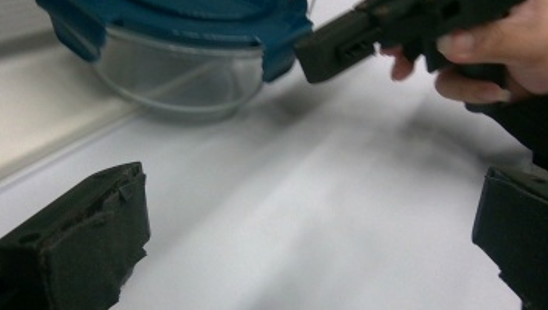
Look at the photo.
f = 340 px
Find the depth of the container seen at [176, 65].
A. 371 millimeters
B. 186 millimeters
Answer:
B
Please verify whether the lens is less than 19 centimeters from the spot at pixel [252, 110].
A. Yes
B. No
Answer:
B
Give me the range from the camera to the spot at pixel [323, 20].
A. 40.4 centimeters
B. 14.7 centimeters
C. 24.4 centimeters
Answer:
A
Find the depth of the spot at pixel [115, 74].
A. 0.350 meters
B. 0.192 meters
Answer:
B
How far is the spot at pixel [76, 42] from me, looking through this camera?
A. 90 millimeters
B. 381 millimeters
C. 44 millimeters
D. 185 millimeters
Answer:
D
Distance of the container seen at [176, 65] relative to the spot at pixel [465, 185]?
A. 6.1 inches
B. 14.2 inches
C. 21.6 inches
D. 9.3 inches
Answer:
D
